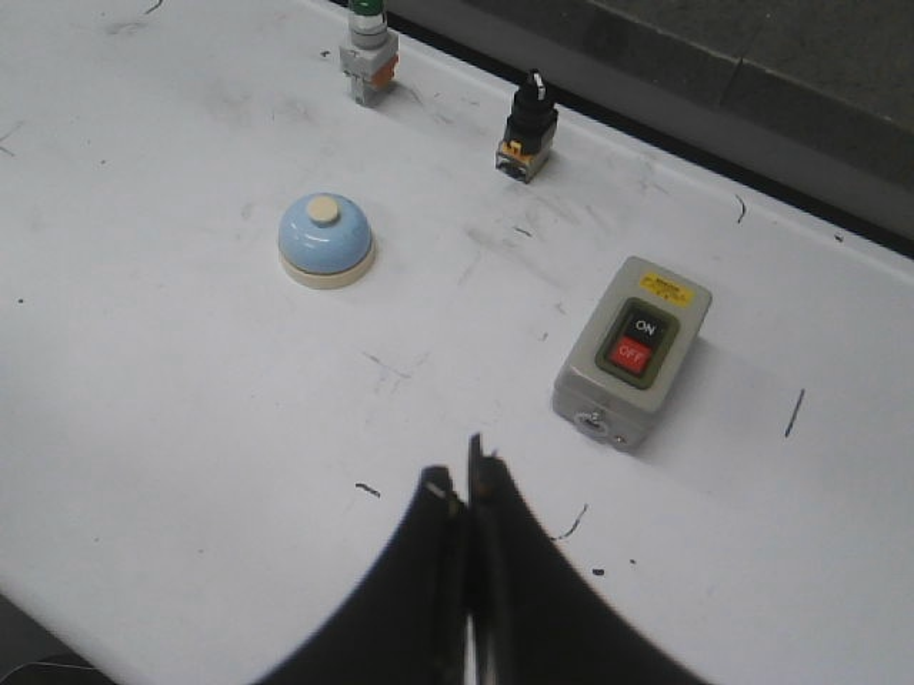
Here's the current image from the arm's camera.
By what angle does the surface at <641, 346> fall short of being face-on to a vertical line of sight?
~2 degrees.

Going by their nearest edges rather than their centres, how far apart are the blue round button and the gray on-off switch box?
~6 in.

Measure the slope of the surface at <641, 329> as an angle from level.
~0 degrees.

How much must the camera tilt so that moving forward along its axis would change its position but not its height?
~59 degrees.

